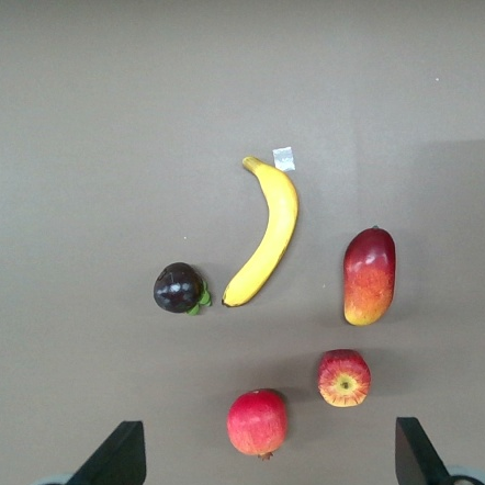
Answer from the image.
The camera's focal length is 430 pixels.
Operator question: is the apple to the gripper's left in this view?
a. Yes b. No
b
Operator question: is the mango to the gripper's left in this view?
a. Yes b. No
b
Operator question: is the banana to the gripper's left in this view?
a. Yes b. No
a
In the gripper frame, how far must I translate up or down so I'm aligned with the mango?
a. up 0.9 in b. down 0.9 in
a
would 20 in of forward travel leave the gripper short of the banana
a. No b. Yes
a
